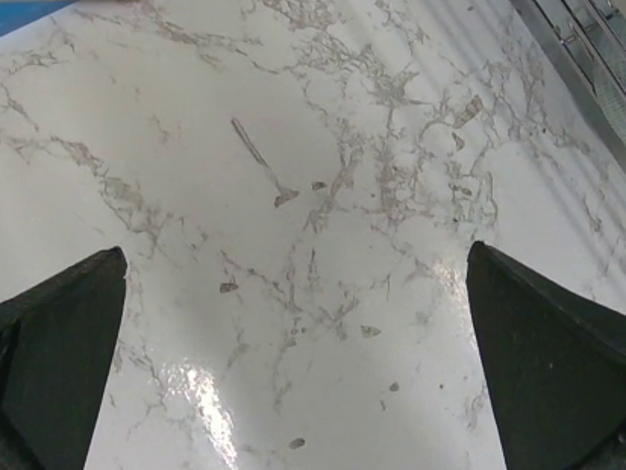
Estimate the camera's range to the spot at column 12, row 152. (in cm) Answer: 34.1 cm
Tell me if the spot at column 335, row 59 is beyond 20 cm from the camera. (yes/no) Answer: yes
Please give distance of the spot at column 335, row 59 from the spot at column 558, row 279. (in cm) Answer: 19.1 cm
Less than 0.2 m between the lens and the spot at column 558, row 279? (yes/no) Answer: no
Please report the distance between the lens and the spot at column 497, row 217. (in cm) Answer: 36.3 cm
